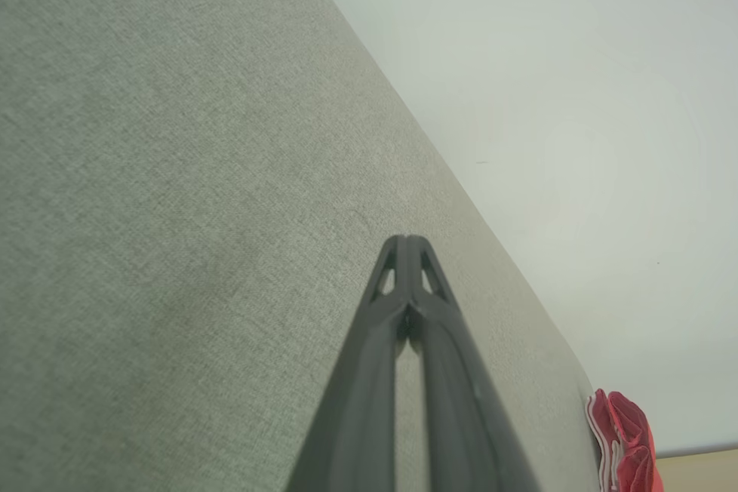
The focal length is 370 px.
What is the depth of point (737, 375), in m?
0.865
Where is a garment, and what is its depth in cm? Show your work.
Location: (622, 439)
Endpoints: (599, 446), (652, 436)
Size in the image = √((652 - 599)² + (446 - 436)²) = 54 px
Actual size ≈ 6.8 cm
Depth = focal length · actual size / size in the image = 370 · 6.8 / 54 = 46.6 cm
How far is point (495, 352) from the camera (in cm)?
33.8
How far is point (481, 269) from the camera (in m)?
0.407
